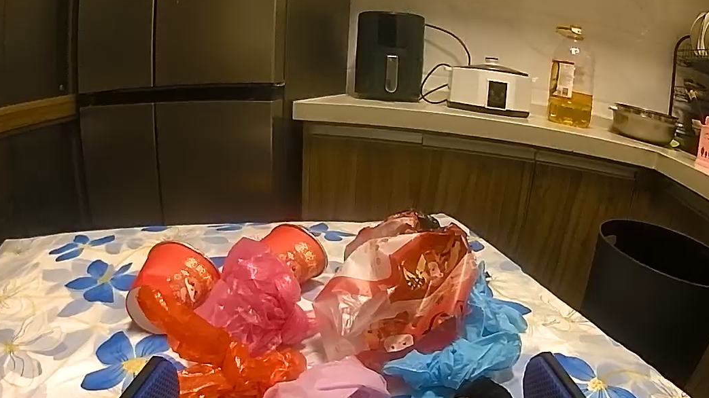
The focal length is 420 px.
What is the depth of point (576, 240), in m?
1.02
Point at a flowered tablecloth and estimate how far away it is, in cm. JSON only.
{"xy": [12, 345], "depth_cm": 28.9}
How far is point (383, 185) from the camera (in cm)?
109.4
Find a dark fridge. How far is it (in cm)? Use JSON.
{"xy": [189, 5], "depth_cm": 88.3}
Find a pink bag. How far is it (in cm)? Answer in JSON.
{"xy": [260, 304], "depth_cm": 32.3}
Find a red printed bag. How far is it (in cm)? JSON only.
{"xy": [413, 291], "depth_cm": 32.4}
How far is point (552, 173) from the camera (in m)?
0.97
